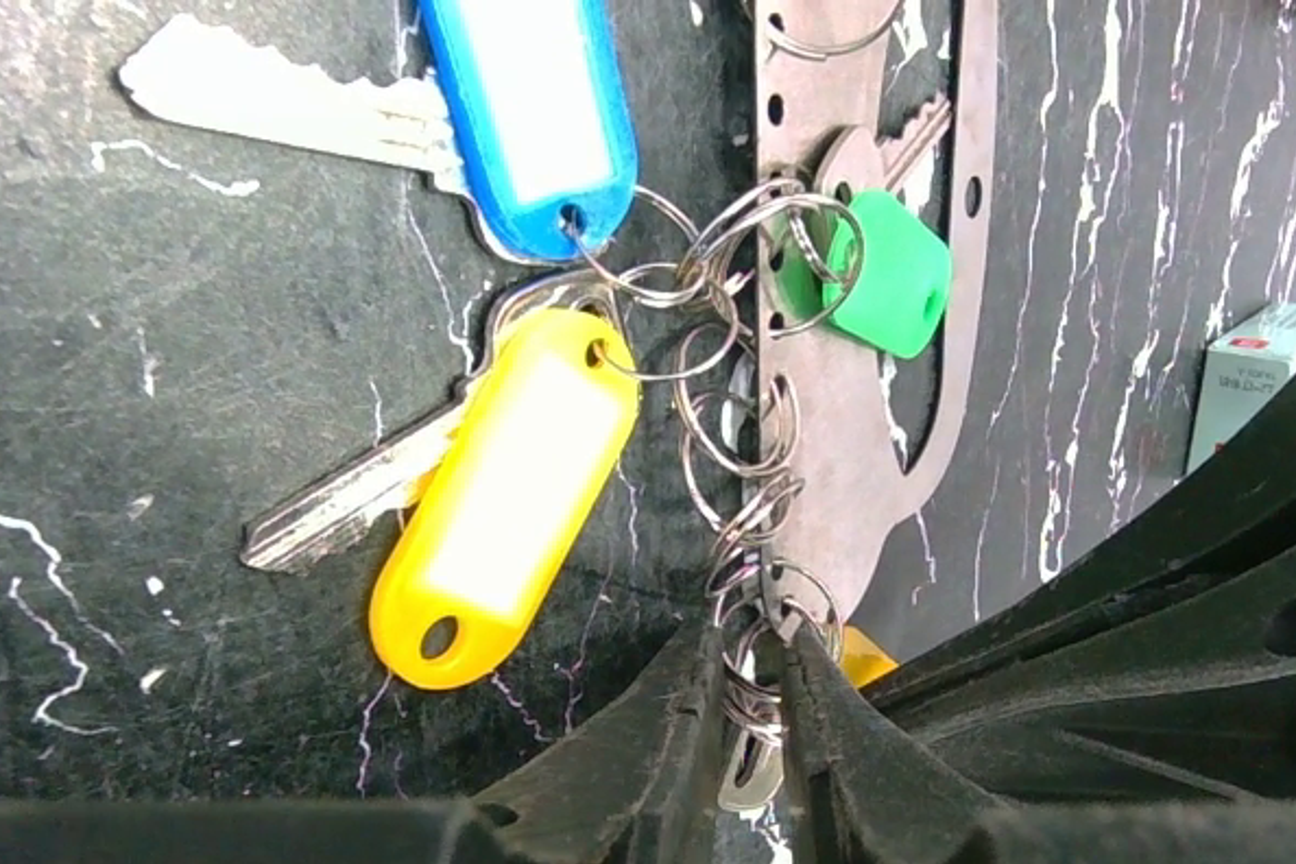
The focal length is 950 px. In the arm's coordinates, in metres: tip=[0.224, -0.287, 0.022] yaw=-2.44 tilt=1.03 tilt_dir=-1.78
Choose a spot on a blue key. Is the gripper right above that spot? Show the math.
Blue key: pixel (524, 53)
Spot straight below the gripper: (707, 631)
Error right in the image ≈ -0.035 m
Error up in the image ≈ 0.082 m
Image right, in the arm's axes = (cos(yaw), sin(yaw)) = (cos(-2.44), sin(-2.44)) = (-0.764, -0.645)
Image up, in the arm's axes = (-sin(yaw), cos(yaw)) = (0.645, -0.764)
Move = error right × image right + error up × image up = -0.035 × (-0.764, -0.645) + 0.082 × (0.645, -0.764) = (0.080, -0.040) m
New position = tip + move = (0.224, -0.287) + (0.080, -0.040) = (0.304, -0.327) m
Length of the move = √(0.080² + (-0.040)²) = 0.089 m
Lined up (within 0.02 m)? 0.089 ≥ 0.02, so no
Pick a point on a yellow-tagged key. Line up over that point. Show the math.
Yellow-tagged key: pixel (550, 415)
Spot straight below the gripper: (707, 631)
Error right in the image ≈ -0.033 m
Error up in the image ≈ 0.042 m
Image right, in the arm's axes = (cos(yaw), sin(yaw)) = (cos(-2.44), sin(-2.44)) = (-0.764, -0.645)
Image up, in the arm's axes = (-sin(yaw), cos(yaw)) = (0.645, -0.764)
Move = error right × image right + error up × image up = -0.033 × (-0.764, -0.645) + 0.042 × (0.645, -0.764) = (0.052, -0.011) m
New position = tip + move = (0.224, -0.287) + (0.052, -0.011) = (0.276, -0.298) m
Length of the move = √(0.052² + (-0.011)²) = 0.053 m
Already lined up (within 0.02 m)? 0.053 ≥ 0.02, so no
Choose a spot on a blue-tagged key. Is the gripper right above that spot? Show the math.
Blue-tagged key: pixel (511, 129)
Spot straight below the gripper: (707, 631)
Error right in the image ≈ -0.037 m
Error up in the image ≈ 0.073 m
Image right, in the arm's axes = (cos(yaw), sin(yaw)) = (cos(-2.44), sin(-2.44)) = (-0.764, -0.645)
Image up, in the arm's axes = (-sin(yaw), cos(yaw)) = (0.645, -0.764)
Move = error right × image right + error up × image up = -0.037 × (-0.764, -0.645) + 0.073 × (0.645, -0.764) = (0.075, -0.032) m
New position = tip + move = (0.224, -0.287) + (0.075, -0.032) = (0.299, -0.319) m
Length of the move = √(0.075² + (-0.032)²) = 0.082 m
Lined up (within 0.02 m)? 0.082 ≥ 0.02, so no
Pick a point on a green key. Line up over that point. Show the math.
Green key: pixel (891, 315)
Spot straight below the gripper: (707, 631)
Error right in the image ≈ 0.038 m
Error up in the image ≈ 0.049 m
Image right, in the arm's axes = (cos(yaw), sin(yaw)) = (cos(-2.44), sin(-2.44)) = (-0.764, -0.645)
Image up, in the arm's axes = (-sin(yaw), cos(yaw)) = (0.645, -0.764)
Move = error right × image right + error up × image up = 0.038 × (-0.764, -0.645) + 0.049 × (0.645, -0.764) = (0.003, -0.062) m
New position = tip + move = (0.224, -0.287) + (0.003, -0.062) = (0.227, -0.349) m
Length of the move = √(0.003² + (-0.062)²) = 0.062 m
Already lined up (within 0.02 m)? 0.062 ≥ 0.02, so no
